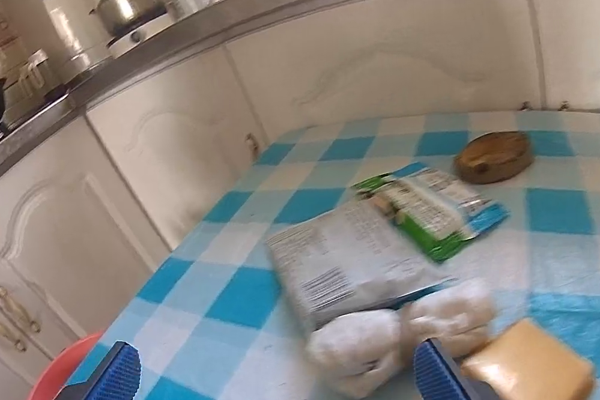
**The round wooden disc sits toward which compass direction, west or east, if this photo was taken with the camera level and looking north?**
east

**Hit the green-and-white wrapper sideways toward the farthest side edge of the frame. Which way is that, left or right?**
left

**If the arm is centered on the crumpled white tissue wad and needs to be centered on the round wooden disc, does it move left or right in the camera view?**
right

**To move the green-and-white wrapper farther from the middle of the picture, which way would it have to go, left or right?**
right

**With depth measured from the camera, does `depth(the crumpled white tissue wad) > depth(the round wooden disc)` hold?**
no

